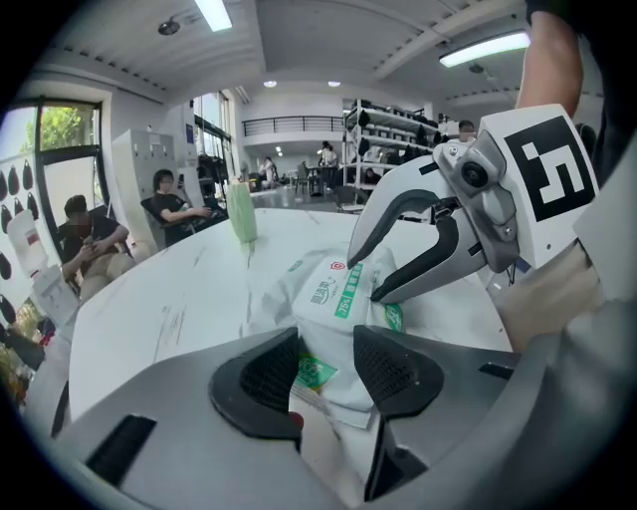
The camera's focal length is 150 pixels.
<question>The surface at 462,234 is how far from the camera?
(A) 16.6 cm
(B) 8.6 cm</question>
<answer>B</answer>
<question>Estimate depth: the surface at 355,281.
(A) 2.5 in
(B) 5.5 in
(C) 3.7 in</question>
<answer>B</answer>
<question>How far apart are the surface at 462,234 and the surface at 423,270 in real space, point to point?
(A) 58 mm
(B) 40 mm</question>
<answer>B</answer>
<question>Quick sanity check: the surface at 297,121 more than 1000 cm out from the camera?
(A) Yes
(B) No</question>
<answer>B</answer>
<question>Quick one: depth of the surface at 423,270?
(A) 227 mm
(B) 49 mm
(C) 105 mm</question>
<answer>C</answer>
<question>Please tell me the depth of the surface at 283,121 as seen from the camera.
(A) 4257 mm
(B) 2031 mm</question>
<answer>A</answer>
